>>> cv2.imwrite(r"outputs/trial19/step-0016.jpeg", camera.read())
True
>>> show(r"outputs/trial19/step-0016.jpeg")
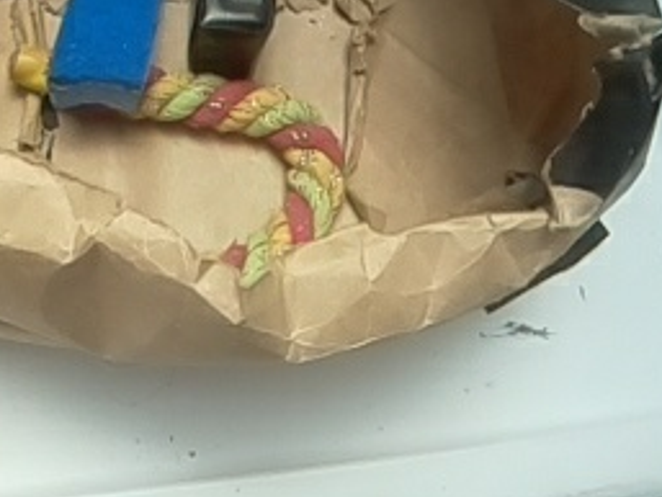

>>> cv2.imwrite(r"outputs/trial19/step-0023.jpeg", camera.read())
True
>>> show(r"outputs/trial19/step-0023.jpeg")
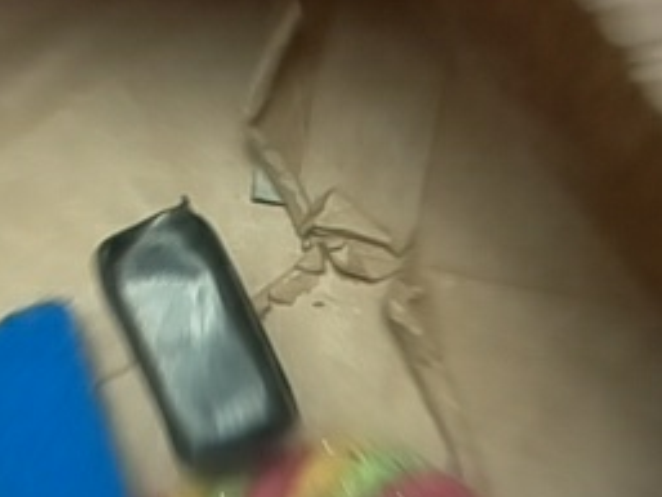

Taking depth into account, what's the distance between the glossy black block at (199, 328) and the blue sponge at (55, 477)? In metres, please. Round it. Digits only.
0.04
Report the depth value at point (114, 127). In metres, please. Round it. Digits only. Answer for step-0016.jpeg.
0.28
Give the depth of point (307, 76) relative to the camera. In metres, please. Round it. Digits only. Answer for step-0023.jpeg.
0.20
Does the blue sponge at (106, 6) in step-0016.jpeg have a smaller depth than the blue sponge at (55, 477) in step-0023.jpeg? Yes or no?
no
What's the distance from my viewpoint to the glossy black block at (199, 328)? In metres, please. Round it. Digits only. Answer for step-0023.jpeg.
0.15
